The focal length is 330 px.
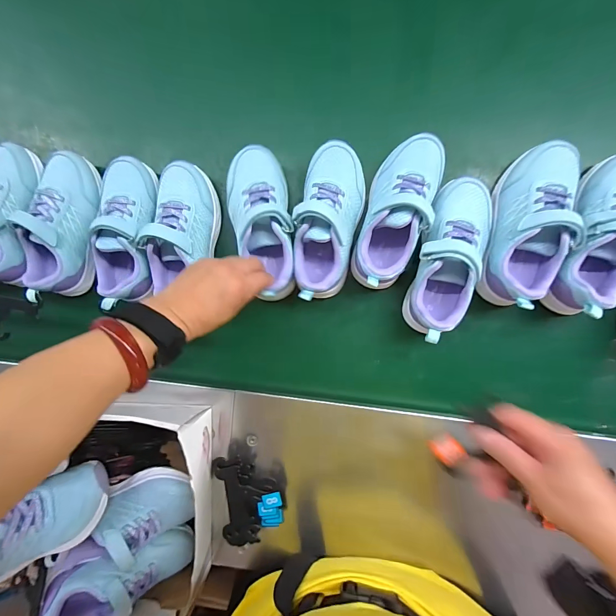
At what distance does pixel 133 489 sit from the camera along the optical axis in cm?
39.4

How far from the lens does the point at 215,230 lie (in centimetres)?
44.5

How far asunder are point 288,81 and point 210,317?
37.2 centimetres

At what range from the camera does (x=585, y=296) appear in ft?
1.152

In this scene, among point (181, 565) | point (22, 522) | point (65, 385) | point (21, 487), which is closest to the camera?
point (21, 487)

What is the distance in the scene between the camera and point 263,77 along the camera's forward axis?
463 millimetres

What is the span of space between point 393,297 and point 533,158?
0.727 ft

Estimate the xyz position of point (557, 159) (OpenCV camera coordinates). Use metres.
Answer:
(0.281, -0.167, 0.370)

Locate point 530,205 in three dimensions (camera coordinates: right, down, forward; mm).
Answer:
(246, -113, 362)

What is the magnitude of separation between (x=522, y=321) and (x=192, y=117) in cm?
52.3

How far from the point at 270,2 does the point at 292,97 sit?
113mm

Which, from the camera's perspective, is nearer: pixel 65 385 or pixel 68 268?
pixel 65 385

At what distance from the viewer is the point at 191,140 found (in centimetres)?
46.2

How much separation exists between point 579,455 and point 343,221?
0.992ft

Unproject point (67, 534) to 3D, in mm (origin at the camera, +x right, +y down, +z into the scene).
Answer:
(-248, 233, 338)

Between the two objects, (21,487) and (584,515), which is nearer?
(21,487)

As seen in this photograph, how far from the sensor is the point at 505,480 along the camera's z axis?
292 millimetres

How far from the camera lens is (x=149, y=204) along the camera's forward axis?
429 mm

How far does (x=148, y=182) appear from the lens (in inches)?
16.92

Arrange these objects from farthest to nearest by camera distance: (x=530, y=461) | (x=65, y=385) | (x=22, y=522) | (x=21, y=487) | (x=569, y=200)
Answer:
(x=569, y=200) → (x=22, y=522) → (x=530, y=461) → (x=65, y=385) → (x=21, y=487)

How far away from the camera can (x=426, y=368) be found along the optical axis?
0.434 metres

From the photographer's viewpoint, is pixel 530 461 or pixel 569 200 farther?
pixel 569 200

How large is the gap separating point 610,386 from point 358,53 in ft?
1.845
